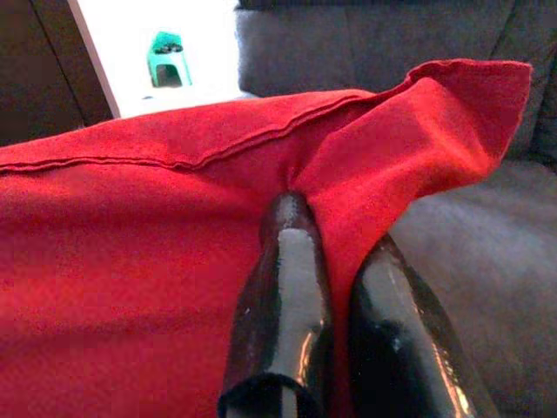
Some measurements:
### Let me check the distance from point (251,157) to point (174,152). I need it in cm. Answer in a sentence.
The distance is about 2.4 centimeters.

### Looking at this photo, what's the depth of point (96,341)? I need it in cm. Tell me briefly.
Somewhere near 8.8 centimeters.

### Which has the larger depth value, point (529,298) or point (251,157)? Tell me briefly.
Point (529,298), by depth.

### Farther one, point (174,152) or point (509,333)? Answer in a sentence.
Point (509,333) is further.

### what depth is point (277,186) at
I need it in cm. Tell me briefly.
10.3 centimeters.

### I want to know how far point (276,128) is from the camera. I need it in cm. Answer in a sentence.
It's about 10.0 centimeters away.

